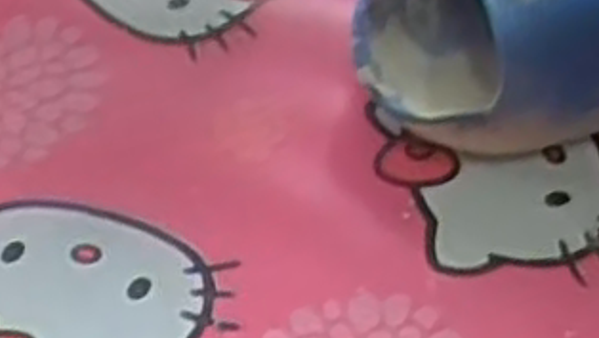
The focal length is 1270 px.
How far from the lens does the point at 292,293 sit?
0.381 metres

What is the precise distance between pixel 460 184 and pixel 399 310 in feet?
0.168

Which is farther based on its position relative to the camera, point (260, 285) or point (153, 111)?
point (153, 111)

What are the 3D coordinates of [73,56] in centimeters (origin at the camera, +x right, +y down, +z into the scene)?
(-7.7, -3.8, 43.5)

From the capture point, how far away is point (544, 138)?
0.402 meters

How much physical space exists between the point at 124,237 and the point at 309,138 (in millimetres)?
71

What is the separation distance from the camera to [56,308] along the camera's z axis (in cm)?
37.4

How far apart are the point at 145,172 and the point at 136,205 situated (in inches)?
0.49

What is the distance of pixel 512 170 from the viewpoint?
411 millimetres

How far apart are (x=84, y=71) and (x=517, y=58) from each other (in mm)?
145

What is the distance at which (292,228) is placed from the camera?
1.298ft

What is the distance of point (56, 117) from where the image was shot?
0.419 meters

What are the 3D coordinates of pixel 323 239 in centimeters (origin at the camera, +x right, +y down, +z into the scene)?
(0.7, 2.2, 39.4)

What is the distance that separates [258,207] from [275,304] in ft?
0.117

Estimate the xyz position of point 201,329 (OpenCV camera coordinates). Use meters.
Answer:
(-0.029, 0.047, 0.373)

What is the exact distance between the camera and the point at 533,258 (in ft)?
1.289

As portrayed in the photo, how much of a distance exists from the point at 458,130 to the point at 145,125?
10.2 cm

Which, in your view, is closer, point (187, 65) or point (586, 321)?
point (586, 321)

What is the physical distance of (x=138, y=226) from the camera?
0.394m

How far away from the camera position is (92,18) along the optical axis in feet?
1.465
